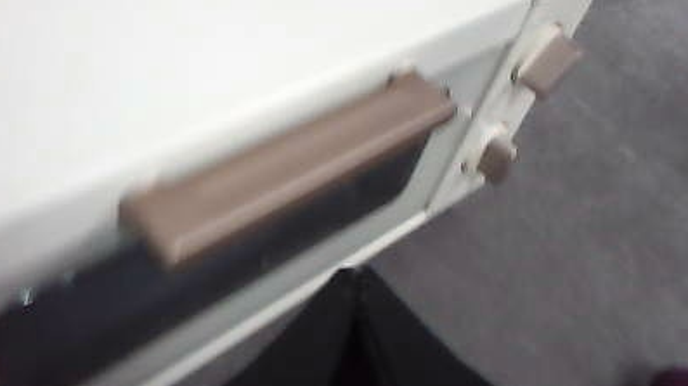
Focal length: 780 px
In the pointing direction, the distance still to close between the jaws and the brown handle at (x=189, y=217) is 4.5 in.
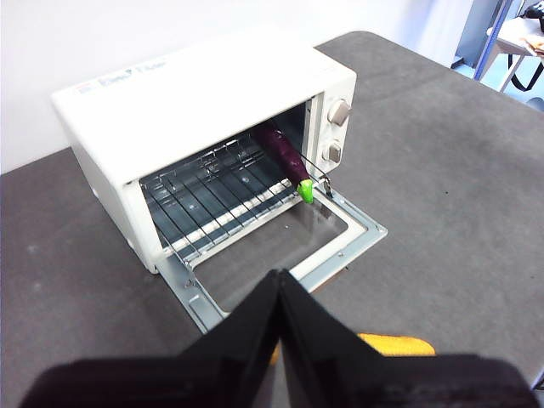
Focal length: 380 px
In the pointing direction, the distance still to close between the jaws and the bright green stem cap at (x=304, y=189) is 16.1 in.
